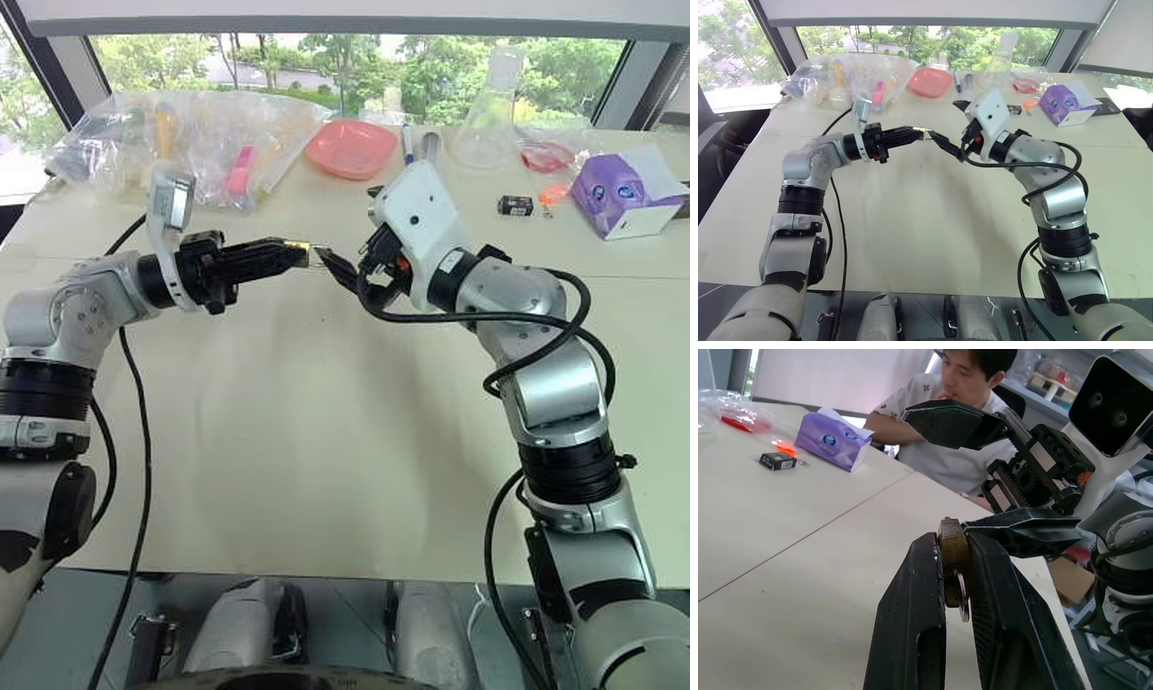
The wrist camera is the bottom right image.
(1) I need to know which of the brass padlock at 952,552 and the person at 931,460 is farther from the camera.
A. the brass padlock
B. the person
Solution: B
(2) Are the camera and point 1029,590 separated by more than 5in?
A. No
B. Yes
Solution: A
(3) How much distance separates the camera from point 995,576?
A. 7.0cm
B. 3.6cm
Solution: A
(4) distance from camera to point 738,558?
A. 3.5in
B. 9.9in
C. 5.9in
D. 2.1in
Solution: B
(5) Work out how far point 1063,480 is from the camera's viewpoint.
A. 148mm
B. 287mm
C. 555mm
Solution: A
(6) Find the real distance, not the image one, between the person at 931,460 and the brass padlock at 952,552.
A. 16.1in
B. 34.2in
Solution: B
